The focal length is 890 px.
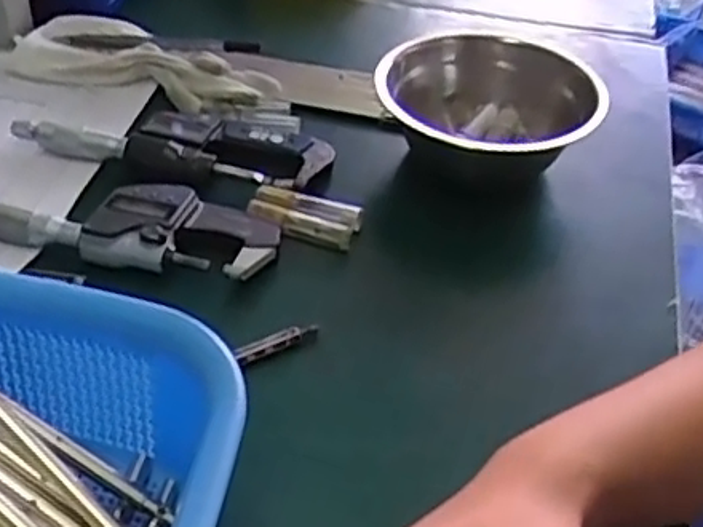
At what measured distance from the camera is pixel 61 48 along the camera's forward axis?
1.835ft

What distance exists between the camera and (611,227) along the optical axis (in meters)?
0.512

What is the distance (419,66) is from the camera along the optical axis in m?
0.530

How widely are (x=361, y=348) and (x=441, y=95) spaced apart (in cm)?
19.2

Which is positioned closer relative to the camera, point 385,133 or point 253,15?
point 385,133

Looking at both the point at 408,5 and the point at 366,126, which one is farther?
the point at 408,5

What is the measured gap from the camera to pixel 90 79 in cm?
55.7

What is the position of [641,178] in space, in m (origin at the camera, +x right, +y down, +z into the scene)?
(0.170, -0.050, 0.530)

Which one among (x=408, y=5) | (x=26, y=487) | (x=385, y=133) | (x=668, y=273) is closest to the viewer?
(x=26, y=487)

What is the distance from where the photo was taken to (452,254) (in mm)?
490

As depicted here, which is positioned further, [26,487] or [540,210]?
[540,210]

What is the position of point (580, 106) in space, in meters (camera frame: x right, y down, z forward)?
(0.133, -0.091, 0.522)

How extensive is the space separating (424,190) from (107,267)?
0.179 m

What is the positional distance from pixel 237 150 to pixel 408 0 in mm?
254

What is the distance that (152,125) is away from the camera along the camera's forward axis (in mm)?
503

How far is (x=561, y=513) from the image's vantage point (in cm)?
27.3

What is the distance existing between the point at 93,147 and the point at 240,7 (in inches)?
9.12

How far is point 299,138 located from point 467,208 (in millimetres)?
104

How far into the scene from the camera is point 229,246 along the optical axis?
446mm

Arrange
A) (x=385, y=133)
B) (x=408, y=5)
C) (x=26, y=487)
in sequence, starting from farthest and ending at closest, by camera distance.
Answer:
(x=408, y=5)
(x=385, y=133)
(x=26, y=487)

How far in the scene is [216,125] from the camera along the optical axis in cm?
50.8

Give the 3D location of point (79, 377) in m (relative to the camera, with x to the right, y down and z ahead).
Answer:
(-0.106, 0.044, 0.342)

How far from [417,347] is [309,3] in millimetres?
333
